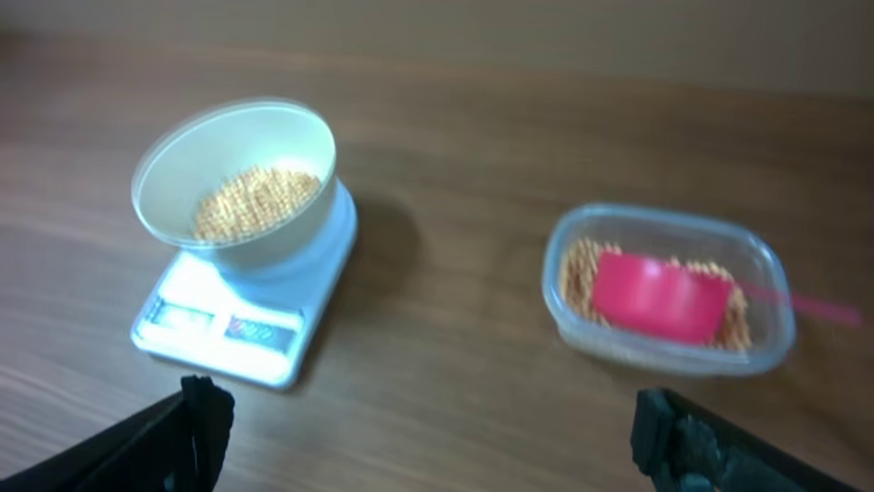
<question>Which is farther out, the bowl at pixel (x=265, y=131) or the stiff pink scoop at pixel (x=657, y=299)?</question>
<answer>the bowl</answer>
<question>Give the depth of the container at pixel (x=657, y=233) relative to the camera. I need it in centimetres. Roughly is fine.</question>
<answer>approximately 35 centimetres</answer>
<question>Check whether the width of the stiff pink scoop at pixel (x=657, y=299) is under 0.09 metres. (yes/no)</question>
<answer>yes</answer>
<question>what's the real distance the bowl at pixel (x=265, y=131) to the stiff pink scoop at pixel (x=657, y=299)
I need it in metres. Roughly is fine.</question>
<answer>approximately 0.37 metres</answer>
